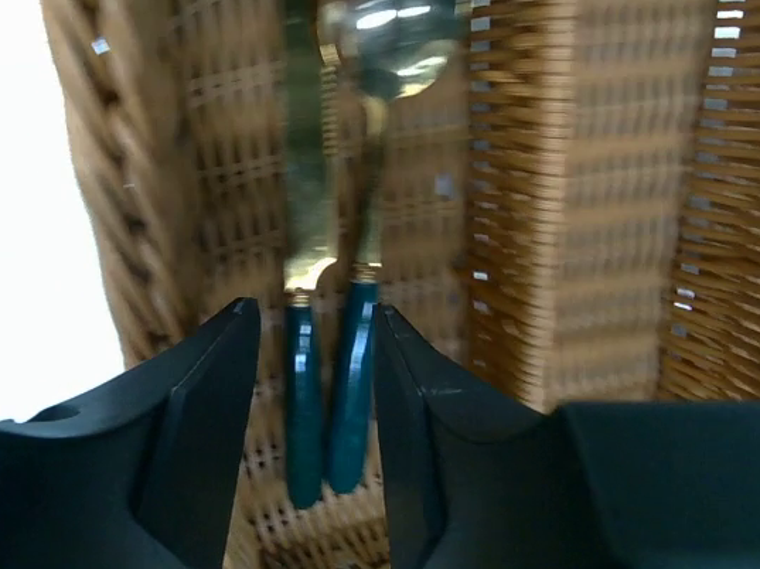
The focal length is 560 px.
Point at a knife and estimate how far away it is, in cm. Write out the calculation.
Pixel: (312, 246)
Endpoints: (287, 212), (335, 212)
Size in pixels = 335 − 287 = 48 px
True size ≈ 1.5 cm
Depth = focal length × true size / size in pixels = 560 × 1.5 / 48 = 17.5 cm
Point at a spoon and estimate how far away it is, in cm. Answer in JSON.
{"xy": [391, 23], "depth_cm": 14.3}
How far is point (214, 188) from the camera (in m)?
0.167
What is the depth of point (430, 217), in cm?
18.5
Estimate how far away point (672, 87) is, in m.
0.186
